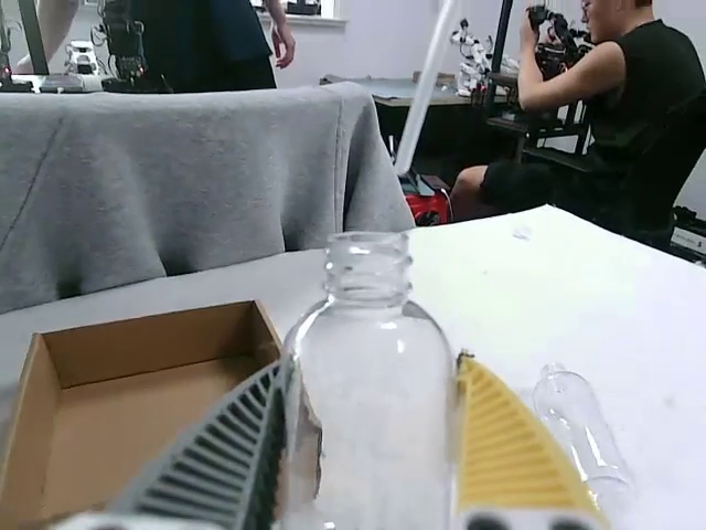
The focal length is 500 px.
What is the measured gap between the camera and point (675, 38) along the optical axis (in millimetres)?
1221

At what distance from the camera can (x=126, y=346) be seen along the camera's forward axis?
361mm

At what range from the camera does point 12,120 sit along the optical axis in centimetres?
36.3

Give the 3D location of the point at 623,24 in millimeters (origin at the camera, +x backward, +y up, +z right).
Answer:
(-1283, 620, 694)

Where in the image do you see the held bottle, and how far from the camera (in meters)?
(368, 375), 0.105 meters

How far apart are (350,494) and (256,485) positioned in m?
0.027

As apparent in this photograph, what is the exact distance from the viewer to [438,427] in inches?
4.25

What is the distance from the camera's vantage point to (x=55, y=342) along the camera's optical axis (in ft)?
1.114

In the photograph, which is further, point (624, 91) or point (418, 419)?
point (624, 91)

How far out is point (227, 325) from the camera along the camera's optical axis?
38.5 centimetres

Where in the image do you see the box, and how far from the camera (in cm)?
[145,387], 36.1 cm

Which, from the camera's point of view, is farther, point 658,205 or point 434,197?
point 434,197

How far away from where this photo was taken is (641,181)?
1.336m

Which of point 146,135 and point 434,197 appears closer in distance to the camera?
point 146,135

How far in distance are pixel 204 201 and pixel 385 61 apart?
1.984 meters

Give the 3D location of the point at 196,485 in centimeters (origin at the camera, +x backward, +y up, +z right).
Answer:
(-8.2, -3.6, -2.6)

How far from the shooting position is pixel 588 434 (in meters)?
0.339

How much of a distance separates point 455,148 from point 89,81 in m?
1.396

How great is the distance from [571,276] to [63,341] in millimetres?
483
